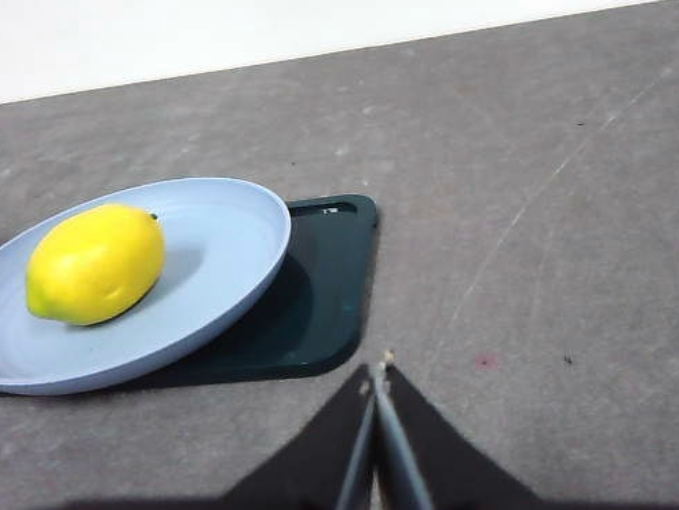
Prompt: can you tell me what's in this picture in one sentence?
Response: a yellow lemon sits on a light blue plate that's resting on a dark flat tray, with a dark gripper poking in from the bottom of the view.

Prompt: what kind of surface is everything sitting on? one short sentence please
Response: it's a flat grey surface with some scuffs and marks.

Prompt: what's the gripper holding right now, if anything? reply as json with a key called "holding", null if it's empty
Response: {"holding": null}

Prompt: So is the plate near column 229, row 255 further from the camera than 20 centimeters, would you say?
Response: Yes

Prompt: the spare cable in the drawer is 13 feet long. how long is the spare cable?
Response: 13 feet

